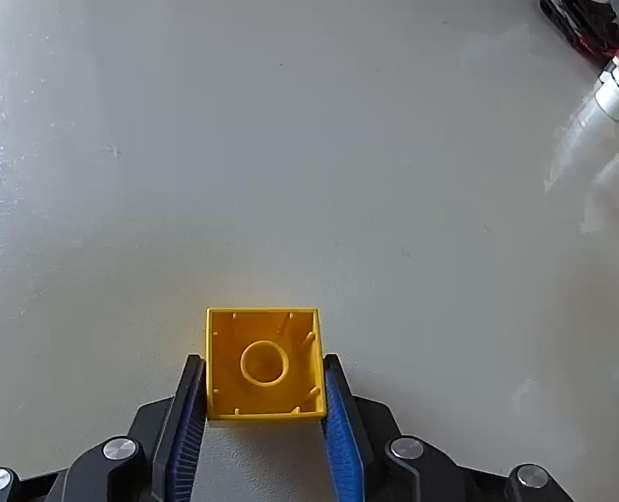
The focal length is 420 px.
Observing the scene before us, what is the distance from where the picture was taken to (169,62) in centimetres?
19.6

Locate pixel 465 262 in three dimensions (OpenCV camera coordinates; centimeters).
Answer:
(6.8, 0.5, 17.3)

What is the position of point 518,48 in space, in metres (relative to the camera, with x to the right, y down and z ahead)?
(0.182, -0.172, 0.297)

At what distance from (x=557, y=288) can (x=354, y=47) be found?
0.18 m

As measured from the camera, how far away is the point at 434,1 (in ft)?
0.98

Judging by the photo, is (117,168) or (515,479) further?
(117,168)

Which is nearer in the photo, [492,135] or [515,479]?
[515,479]

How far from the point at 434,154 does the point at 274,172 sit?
3.30 inches

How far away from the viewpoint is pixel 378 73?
224mm

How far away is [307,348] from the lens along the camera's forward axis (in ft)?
0.38

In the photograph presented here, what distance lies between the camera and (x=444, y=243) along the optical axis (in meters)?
0.18

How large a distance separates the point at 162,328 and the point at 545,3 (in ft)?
1.62

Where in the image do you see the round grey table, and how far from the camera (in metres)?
(190, 133), 0.175 metres

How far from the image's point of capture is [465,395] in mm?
145

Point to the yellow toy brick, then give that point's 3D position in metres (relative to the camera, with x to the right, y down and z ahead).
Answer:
(263,366), at (-0.012, 0.032, 0.112)

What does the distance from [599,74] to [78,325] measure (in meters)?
0.49

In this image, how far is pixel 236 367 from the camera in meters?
0.11

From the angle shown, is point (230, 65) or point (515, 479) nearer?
point (515, 479)

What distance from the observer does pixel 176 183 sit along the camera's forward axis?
0.16 metres
